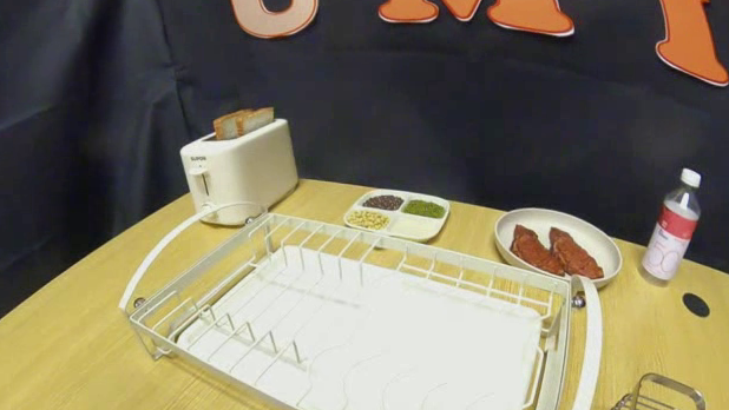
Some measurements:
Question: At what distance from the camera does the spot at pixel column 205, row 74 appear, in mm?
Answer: 916

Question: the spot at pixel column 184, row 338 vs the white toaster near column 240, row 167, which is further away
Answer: white toaster near column 240, row 167

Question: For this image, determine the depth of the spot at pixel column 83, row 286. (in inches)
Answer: 17.1

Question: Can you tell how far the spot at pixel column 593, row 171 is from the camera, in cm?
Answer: 59.9

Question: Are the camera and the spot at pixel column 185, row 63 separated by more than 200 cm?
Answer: No

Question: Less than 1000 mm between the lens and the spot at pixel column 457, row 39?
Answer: Yes

